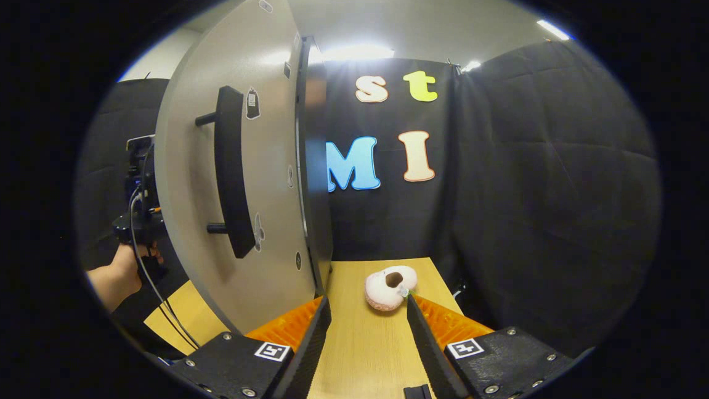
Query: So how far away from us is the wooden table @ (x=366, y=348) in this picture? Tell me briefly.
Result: The camera sees the wooden table @ (x=366, y=348) at a depth of 38.9 cm.
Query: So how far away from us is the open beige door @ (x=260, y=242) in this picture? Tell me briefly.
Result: The camera sees the open beige door @ (x=260, y=242) at a depth of 22.3 cm.
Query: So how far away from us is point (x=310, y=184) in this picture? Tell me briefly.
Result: The camera sees point (x=310, y=184) at a depth of 44.4 cm.
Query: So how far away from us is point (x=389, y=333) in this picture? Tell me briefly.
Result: The camera sees point (x=389, y=333) at a depth of 43.8 cm.
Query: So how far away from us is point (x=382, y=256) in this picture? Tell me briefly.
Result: The camera sees point (x=382, y=256) at a depth of 99.5 cm.
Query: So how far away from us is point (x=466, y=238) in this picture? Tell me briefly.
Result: The camera sees point (x=466, y=238) at a depth of 88.3 cm.
